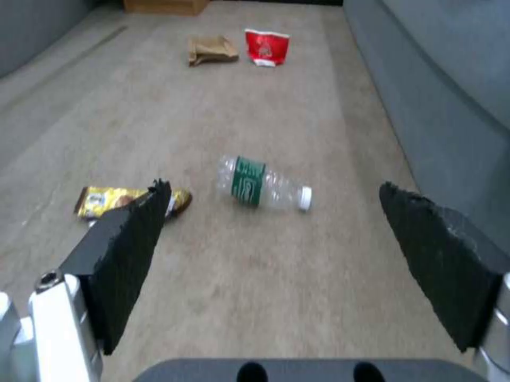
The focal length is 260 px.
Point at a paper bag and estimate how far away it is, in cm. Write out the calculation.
Location: (211, 50)
Opposite edges: (189, 52), (235, 47)
Apparent size = sqrt((235 - 189)^2 + (52 - 47)^2) = 46 px
Real size: about 16.9 cm
Depth = focal length * real size / apparent size = 260 * 16.9 / 46 = 95.5 cm
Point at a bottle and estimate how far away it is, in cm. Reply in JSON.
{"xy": [261, 182], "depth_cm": 46.2}
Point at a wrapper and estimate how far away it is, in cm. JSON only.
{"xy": [106, 198], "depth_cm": 48.9}
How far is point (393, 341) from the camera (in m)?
0.345
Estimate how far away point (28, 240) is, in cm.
44.6
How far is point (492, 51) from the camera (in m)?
0.319
